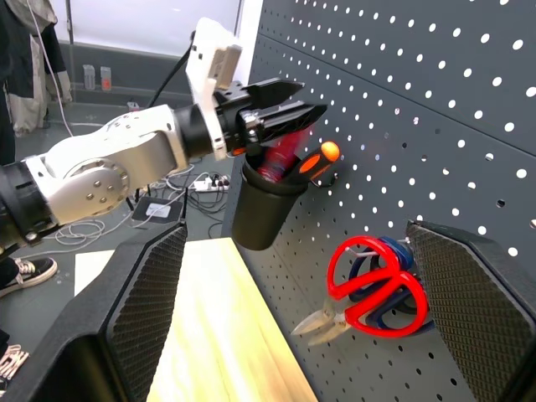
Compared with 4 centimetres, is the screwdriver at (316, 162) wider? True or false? False.
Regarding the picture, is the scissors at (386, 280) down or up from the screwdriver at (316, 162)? Down.
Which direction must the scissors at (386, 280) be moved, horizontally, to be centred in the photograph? Left.
